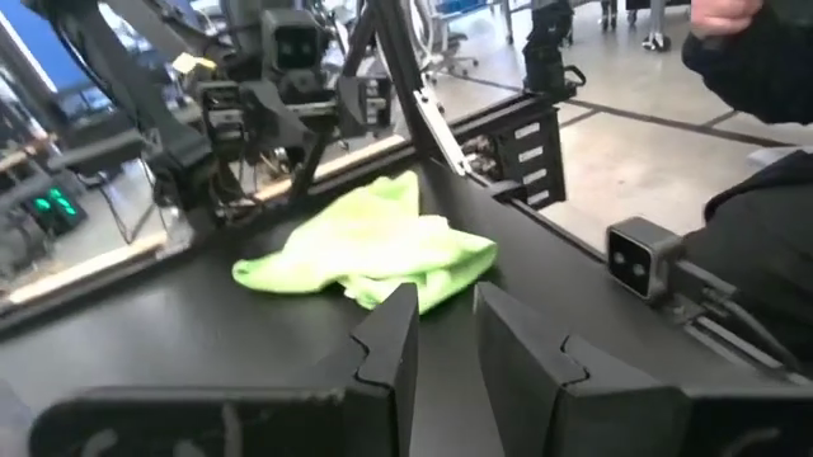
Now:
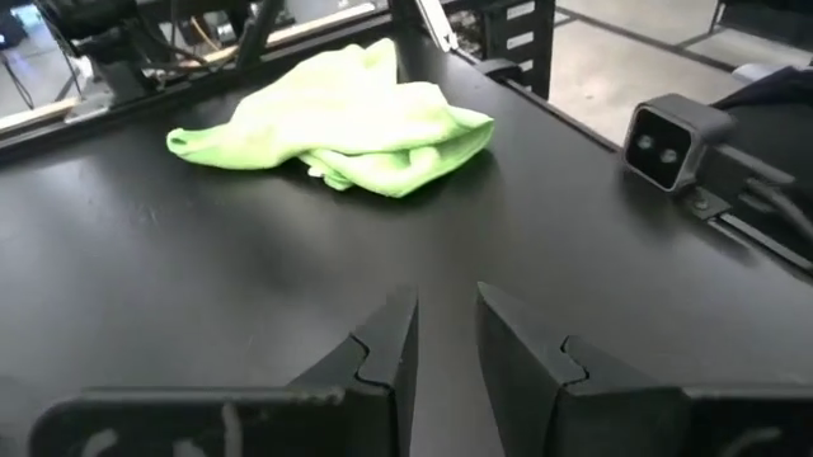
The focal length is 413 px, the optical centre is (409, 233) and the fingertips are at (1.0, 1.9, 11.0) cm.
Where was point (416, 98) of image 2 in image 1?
[428, 228]
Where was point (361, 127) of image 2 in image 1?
[387, 253]
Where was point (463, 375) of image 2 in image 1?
out of view
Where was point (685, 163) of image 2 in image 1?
[651, 276]
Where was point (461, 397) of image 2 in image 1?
out of view
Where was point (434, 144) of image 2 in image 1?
[445, 267]
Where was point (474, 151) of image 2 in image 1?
[479, 271]
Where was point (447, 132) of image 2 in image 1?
[455, 257]
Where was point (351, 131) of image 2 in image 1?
[379, 256]
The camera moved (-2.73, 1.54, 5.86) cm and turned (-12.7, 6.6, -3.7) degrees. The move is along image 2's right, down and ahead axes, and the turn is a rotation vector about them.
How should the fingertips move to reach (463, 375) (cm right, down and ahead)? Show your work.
In image 1: out of view, so can't triangulate
Estimated depth ≈ 19.9 cm
Right of the camera = (x − centre x) × depth ÷ focal length = (463 − 409) × 19.9 ÷ 413 = 2.6 cm
Down from the camera = (y − centre y) × depth ÷ focal length = (375 − 233) × 19.9 ÷ 413 = 6.8 cm
From the fingertips = (right, down, depth) − fingertips = (2.6, 6.8, 19.9) − (1.0, 1.9, 11.0) = (1.6, 4.9, 8.9) cm
Would the fingertips close on that exact spot? no
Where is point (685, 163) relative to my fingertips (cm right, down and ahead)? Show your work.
In image 1: (651, 276)
Lens distortion: small
Without the rotation = (651, 276) rotated by (12.7, -6.6, 3.7) degrees = (590, 197)
Shift in x = 590 − 685 = -95 px
Pixels from centre = 590 − 409 = 181 px
Depth = (focal length × move right − pixels from centre × move ahead) ÷ shift = (413 × (-2.73) − 181 × 5.86) ÷ (-95) = (-1127.49 − 1060.66) ÷ (-95) = -2188.15 ÷ (-95) = 23.0 cm
Right of the camera ≈ 15.5 cm
Down from the camera ≈ -4.0 cm
From the fingertips = (right, down, depth) − fingertips = (15.5, -4.0, 23.0) − (1.0, 1.9, 11.0) = (14.5, -5.9, 12.0) cm
Would the fingertips close on that exact spot? no
